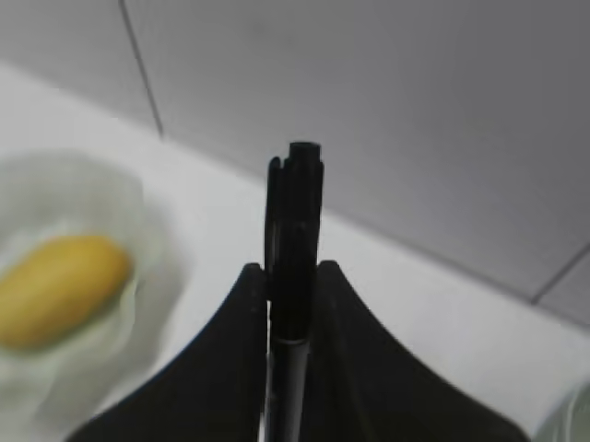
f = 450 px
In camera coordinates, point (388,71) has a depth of 30 cm.
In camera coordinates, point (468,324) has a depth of 35 cm.
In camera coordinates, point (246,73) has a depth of 37 cm.
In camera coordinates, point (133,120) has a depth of 44 cm.
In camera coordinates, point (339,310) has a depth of 9 cm.
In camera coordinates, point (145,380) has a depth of 33 cm.
